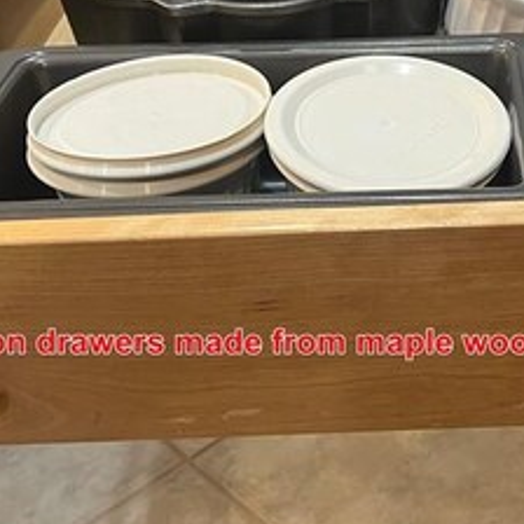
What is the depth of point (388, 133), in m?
0.609
